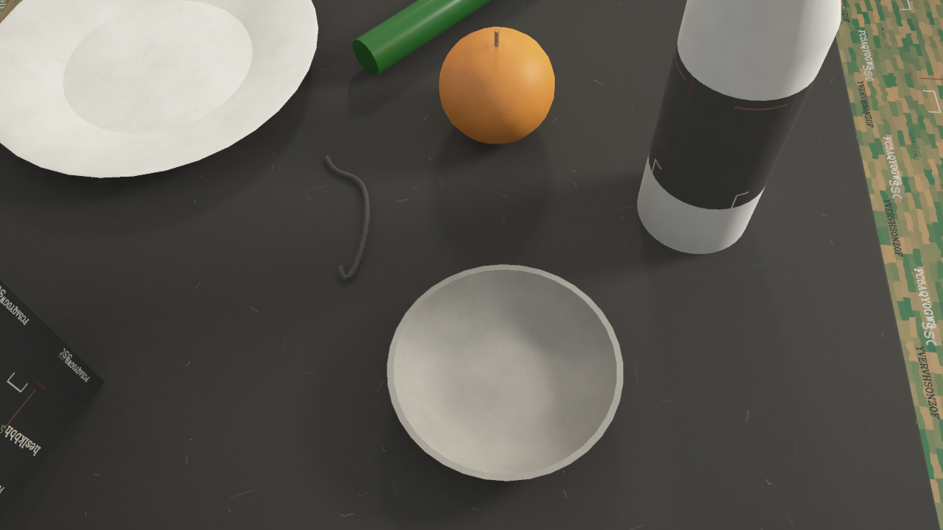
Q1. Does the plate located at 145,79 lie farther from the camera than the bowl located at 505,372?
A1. yes

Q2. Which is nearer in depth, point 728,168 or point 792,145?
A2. point 728,168

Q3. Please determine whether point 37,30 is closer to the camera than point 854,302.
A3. no

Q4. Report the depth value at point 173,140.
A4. 46.0 cm

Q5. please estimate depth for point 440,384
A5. 38.0 cm

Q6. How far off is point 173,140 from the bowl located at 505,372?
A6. 23.9 cm

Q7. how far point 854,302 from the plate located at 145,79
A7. 43.0 cm

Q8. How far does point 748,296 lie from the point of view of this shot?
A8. 40.7 cm

